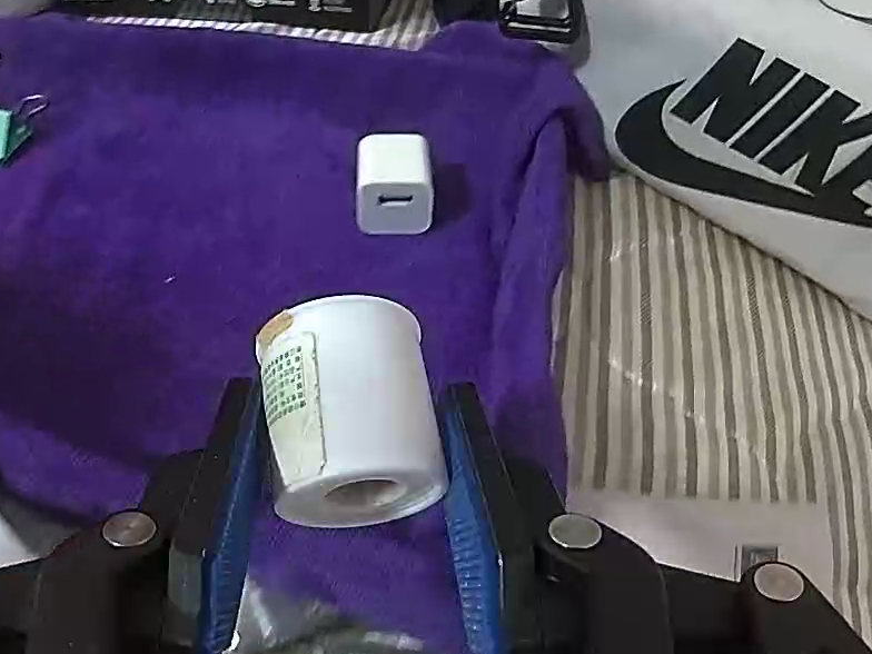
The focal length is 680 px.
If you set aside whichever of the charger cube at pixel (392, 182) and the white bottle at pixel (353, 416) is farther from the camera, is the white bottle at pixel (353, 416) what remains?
yes
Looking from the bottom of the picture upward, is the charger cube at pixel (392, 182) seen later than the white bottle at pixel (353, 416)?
yes
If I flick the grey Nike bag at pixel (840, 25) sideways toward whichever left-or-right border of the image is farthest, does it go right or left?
left
